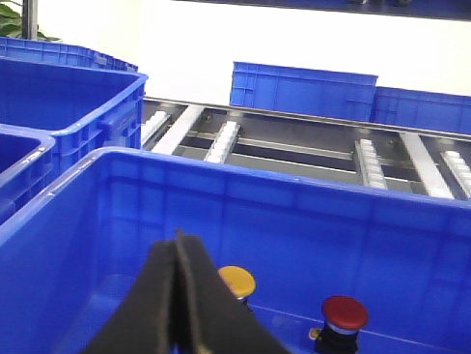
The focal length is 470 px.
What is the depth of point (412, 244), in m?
0.43
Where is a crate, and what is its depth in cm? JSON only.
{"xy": [317, 92], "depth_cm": 125.3}
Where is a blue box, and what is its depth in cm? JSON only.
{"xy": [25, 302], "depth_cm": 37.3}
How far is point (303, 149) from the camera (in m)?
1.08
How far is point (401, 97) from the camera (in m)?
1.39
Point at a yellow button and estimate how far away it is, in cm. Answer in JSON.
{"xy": [237, 278], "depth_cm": 43.5}
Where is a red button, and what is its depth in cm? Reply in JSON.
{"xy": [342, 311], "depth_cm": 40.6}
